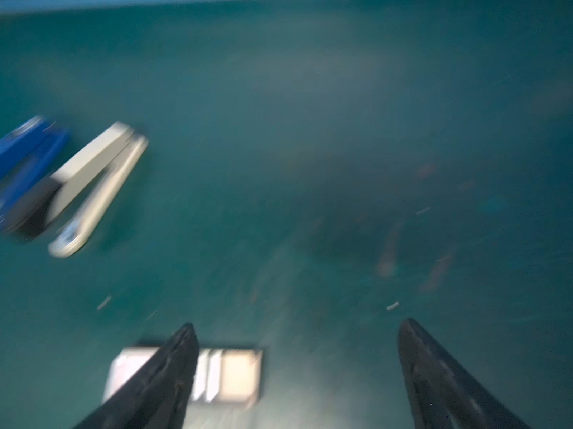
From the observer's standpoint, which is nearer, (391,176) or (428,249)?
(428,249)

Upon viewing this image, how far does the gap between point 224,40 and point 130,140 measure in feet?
0.65

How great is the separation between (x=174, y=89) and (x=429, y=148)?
1.136 ft

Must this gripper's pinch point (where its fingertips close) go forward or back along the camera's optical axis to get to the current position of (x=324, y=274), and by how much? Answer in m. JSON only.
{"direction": "forward", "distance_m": 0.146}

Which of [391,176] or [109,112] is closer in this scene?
[391,176]

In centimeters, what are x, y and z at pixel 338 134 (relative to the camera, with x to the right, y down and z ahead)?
(6.3, -9.1, 28.2)

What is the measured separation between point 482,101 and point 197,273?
36.8cm

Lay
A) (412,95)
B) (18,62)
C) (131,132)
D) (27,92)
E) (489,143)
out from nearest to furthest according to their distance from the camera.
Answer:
(489,143)
(412,95)
(131,132)
(27,92)
(18,62)

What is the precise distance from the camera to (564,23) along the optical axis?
0.27 m

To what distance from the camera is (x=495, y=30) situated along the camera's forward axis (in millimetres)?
286

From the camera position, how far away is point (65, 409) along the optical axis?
0.817ft

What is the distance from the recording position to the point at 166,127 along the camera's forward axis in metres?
0.33

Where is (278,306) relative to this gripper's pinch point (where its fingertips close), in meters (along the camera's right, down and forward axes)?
(-0.009, 0.040, 0.144)

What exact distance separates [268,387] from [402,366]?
0.555 ft

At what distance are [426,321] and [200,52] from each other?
432 mm

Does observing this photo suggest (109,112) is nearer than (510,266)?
No

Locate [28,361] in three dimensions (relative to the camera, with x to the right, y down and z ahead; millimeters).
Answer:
(-265, 141, 268)

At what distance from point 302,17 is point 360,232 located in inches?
12.35

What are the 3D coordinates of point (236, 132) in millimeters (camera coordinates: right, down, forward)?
(-63, -99, 305)

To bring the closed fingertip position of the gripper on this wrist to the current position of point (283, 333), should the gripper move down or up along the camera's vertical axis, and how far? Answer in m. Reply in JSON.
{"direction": "down", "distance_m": 0.060}

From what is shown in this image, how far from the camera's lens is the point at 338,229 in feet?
0.83

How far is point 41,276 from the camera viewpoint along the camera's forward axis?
0.29 m

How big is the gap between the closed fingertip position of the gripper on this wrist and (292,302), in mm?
148

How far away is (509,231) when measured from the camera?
8.89 inches

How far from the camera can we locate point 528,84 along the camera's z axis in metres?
0.26

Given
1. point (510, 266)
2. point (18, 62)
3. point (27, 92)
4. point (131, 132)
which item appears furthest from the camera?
point (18, 62)

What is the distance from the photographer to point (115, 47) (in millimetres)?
388
